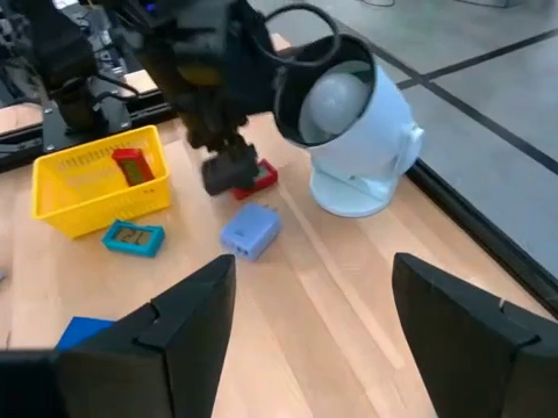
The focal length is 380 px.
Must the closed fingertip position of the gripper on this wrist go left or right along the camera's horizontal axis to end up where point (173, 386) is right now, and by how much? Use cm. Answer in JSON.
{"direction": "left", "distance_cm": 2.9}

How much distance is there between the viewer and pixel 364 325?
1.167ft

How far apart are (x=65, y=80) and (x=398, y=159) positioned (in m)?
0.436

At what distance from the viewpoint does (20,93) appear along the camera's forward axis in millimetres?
1751

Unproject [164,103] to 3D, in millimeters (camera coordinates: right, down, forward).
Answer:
(-183, -168, 605)

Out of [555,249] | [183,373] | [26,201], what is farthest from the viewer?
[555,249]

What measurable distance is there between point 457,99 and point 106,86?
1.972 metres

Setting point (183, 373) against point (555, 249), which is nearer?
point (183, 373)

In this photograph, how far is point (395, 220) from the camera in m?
0.437

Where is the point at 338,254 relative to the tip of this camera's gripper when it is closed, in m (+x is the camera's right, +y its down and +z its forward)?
(0.053, 0.032, 0.302)

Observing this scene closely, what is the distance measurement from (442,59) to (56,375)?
2.719 meters

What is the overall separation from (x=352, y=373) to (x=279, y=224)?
0.173 meters

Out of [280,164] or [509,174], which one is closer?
[280,164]

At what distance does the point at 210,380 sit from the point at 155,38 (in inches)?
12.22

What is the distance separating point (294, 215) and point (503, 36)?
2791mm

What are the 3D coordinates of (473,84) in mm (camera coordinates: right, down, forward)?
(1118, -717, 2136)

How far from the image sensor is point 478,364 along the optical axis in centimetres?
6.7

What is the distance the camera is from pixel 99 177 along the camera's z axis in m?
0.509

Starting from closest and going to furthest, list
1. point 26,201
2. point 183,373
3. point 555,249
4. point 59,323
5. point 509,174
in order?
1. point 183,373
2. point 59,323
3. point 26,201
4. point 555,249
5. point 509,174

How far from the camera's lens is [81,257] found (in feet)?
1.429

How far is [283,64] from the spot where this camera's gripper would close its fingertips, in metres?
0.257

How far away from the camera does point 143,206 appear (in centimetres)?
45.5

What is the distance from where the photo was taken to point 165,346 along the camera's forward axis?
0.195ft

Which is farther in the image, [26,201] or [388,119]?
[26,201]

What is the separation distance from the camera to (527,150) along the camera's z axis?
1.738 metres

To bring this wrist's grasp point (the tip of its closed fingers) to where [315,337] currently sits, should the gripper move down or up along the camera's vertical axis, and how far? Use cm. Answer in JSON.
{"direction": "down", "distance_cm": 10.2}

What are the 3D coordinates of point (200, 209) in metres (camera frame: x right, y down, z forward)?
(-0.097, 0.001, 0.471)
